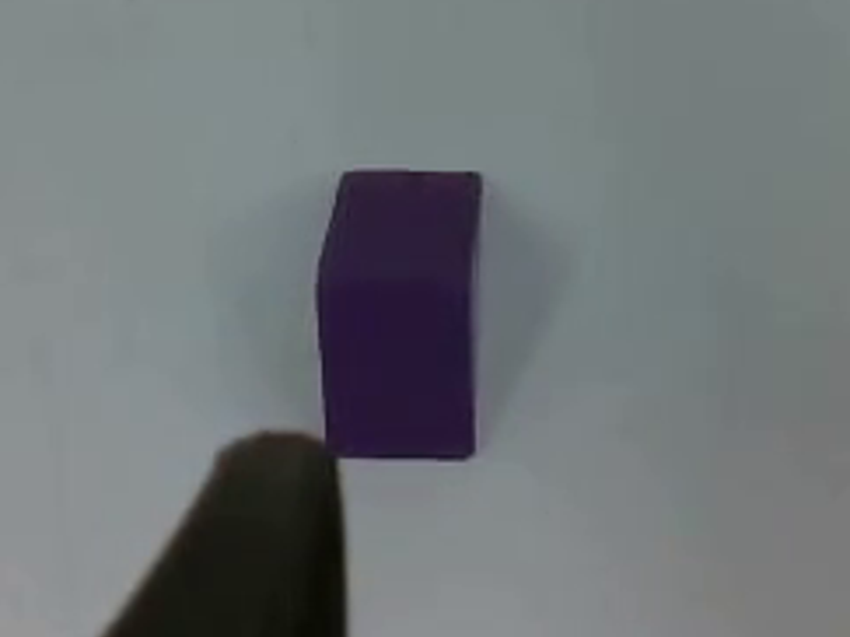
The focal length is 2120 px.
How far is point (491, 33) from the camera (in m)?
0.455
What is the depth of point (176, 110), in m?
0.452
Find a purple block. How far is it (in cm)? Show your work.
Pixel: (404, 225)
Opposite edges: (394, 458), (402, 174)
Apparent span = √((402 − 394)² + (458 − 174)²) = 284 px
True span ≈ 5.7 cm
Distance = focal length × true span / apparent span = 2120 × 5.7 / 284 = 42.5 cm
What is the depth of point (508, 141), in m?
0.444
